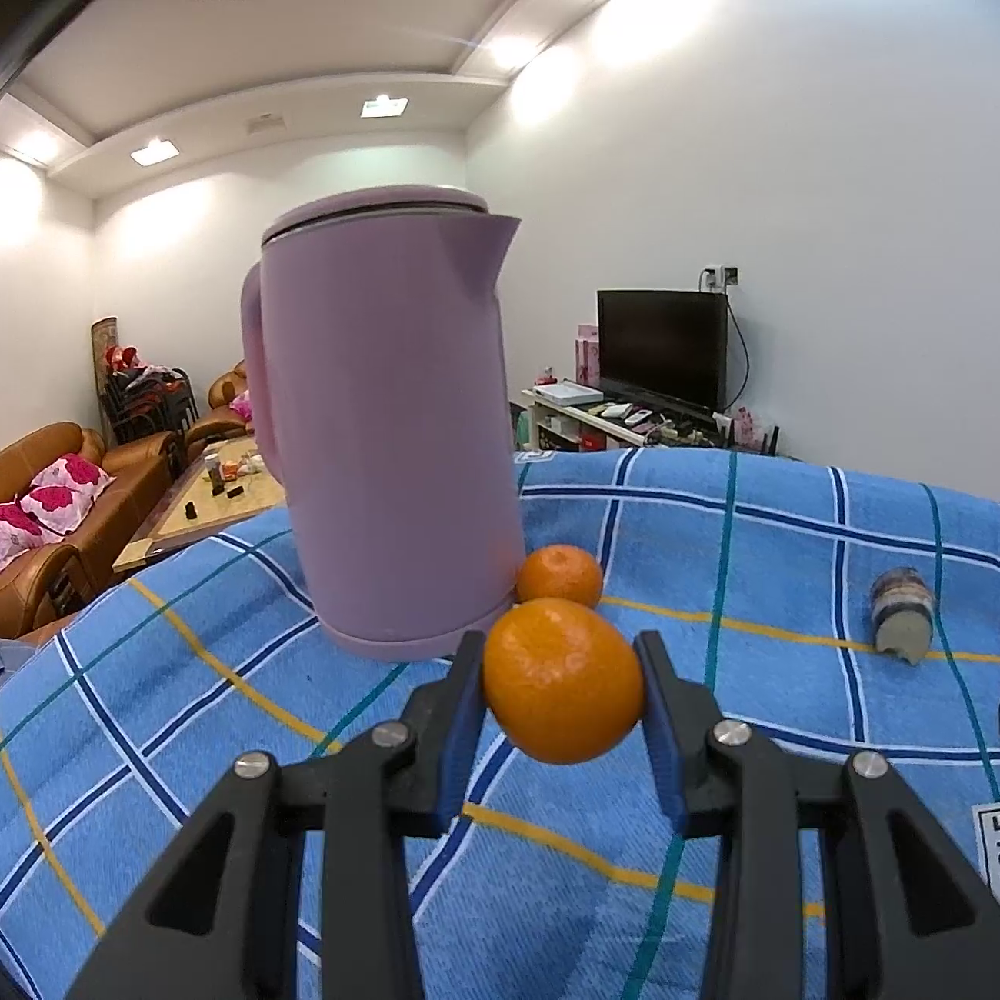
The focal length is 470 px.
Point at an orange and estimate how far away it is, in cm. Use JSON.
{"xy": [563, 678], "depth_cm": 9.2}
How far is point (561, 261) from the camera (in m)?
2.52
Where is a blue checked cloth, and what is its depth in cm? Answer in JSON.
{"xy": [558, 887], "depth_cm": 12.4}
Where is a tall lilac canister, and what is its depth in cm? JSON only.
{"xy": [371, 318], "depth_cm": 16.7}
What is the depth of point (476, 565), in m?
0.24
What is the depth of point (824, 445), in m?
1.38
